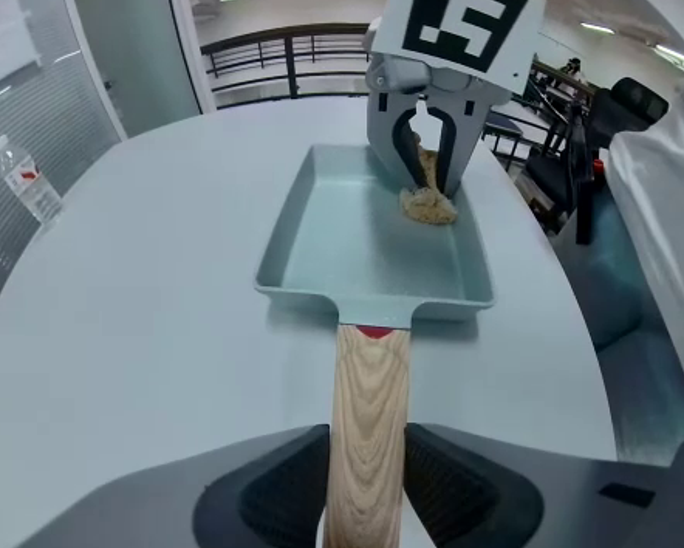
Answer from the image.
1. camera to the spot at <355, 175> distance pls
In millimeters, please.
262
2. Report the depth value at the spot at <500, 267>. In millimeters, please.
198
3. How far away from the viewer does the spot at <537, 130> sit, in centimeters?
138.8
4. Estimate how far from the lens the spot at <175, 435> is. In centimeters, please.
12.2
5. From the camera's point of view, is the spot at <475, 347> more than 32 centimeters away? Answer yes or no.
no
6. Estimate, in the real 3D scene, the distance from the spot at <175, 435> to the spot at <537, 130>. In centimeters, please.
245.5
